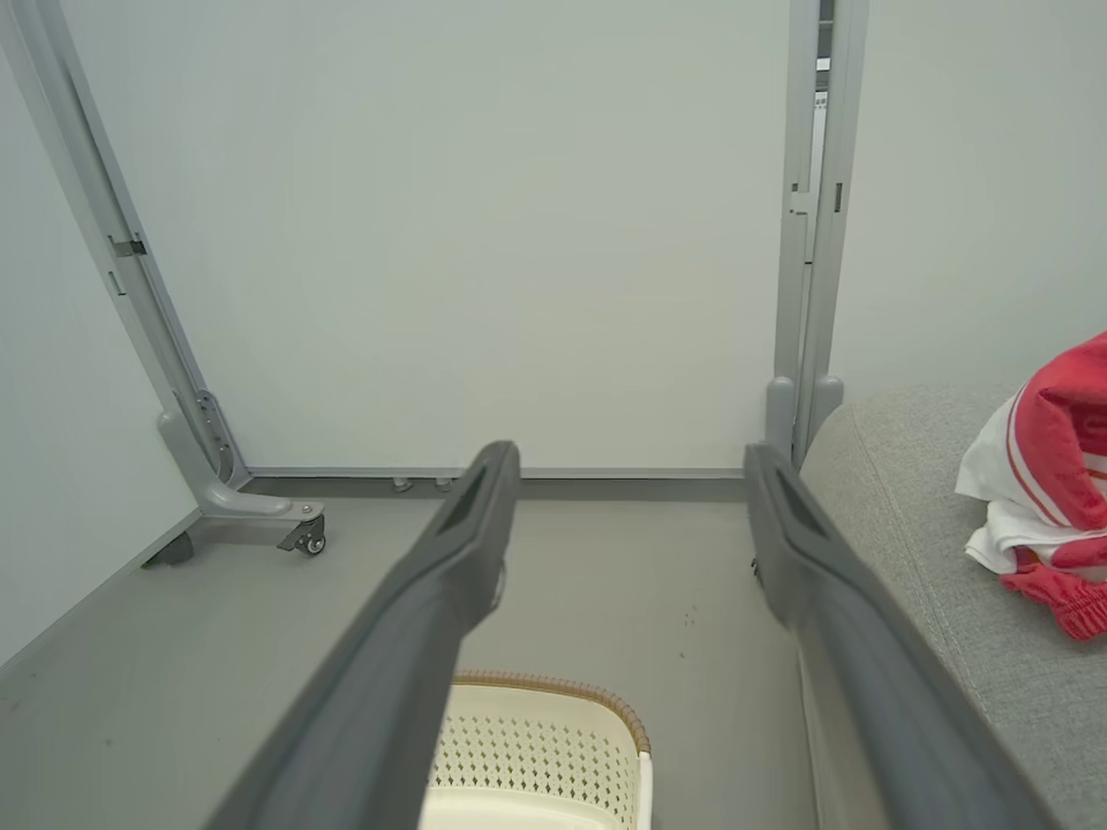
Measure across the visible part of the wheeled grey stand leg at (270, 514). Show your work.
True size ~ 28.1 cm
Edge pixels: (171, 451), (324, 549)
Size in pixels = sqrt((324 - 171)**2 + (549 - 451)**2) = 182 px
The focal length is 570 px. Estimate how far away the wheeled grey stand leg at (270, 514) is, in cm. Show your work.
Distance = focal length * true size / size in pixels = 570 * 28.1 / 182 = 88.0 cm
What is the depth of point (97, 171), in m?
0.792
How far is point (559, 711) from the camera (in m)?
0.498
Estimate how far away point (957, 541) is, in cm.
34.5
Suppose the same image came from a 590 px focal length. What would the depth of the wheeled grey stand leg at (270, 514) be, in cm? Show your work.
Distance = focal length * true size / size in pixels = 590 * 28.1 / 182 = 91.1 cm
